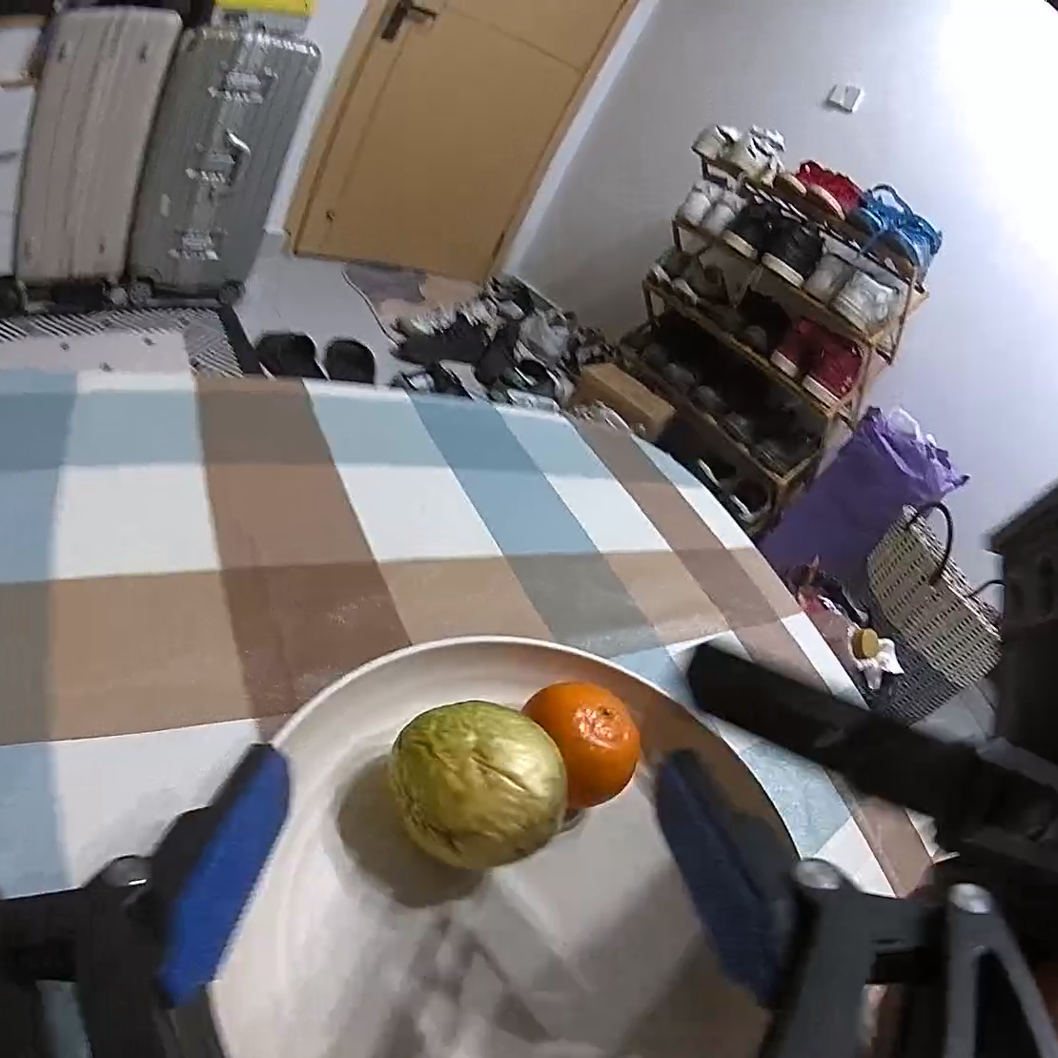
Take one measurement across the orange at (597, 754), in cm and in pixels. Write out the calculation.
True size ≈ 4.4 cm
Endpoints: (564, 682), (616, 795)
Size in pixels = sqrt((616 - 564)^2 + (795 - 682)^2) = 124 px
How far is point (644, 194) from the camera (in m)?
2.024
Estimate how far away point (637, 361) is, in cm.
174.7
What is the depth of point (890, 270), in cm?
108.6
